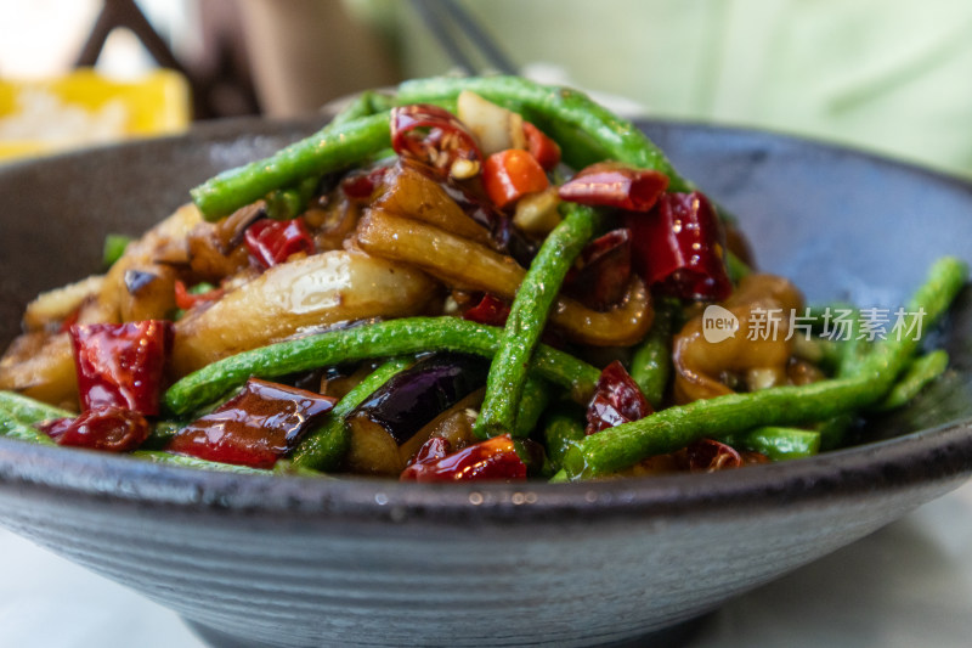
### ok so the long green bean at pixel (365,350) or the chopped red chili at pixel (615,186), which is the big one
The long green bean

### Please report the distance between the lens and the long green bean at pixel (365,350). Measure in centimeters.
~25.2cm

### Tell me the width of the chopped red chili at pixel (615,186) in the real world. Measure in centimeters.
~1.0cm

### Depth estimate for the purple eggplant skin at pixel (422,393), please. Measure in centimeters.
~24.8cm

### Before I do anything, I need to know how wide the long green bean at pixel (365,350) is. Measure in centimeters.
~0.7cm

